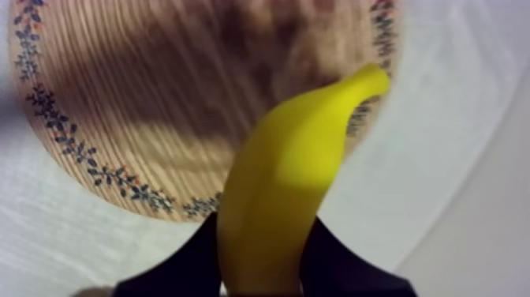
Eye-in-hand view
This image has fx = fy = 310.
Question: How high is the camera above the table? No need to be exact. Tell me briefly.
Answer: It's 21 centimetres up.

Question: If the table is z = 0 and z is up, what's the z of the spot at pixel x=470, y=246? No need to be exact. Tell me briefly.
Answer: Its height is 6 centimetres.

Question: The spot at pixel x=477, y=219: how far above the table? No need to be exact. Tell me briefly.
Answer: Its height is 4 centimetres.

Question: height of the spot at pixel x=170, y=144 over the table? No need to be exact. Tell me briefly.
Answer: It's 0 centimetres up.

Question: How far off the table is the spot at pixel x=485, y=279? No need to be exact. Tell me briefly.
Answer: Its height is 11 centimetres.

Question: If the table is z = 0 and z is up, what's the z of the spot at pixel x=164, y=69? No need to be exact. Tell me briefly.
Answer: Its height is 0 centimetres.

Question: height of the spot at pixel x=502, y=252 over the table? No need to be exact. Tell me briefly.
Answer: It's 10 centimetres up.

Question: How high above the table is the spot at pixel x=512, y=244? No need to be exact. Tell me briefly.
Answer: It's 11 centimetres up.

